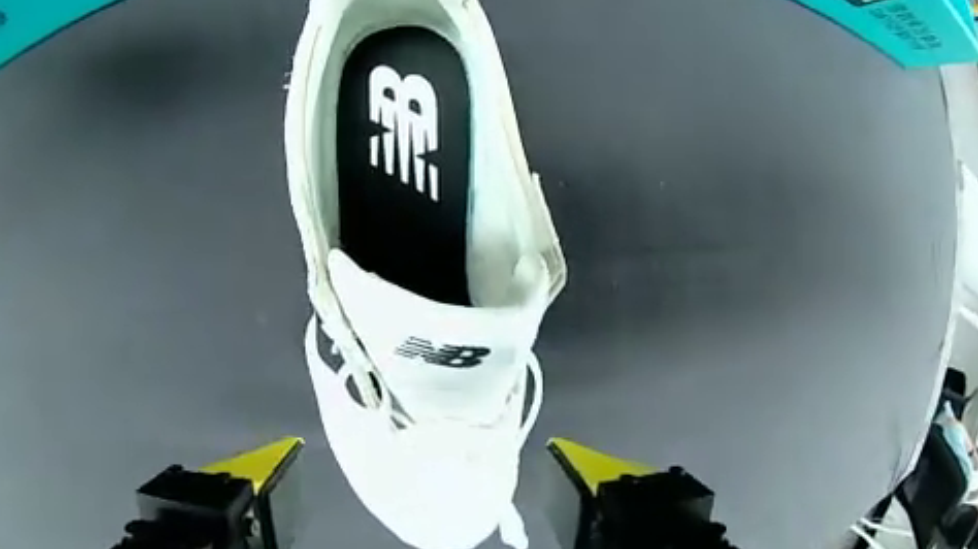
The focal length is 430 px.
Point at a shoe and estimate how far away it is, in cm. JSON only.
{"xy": [434, 263], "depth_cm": 18.9}
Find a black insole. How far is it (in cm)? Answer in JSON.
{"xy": [403, 98], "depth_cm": 17.2}
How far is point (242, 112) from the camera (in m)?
0.207
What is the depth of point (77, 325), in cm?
22.3
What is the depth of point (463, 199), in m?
0.182
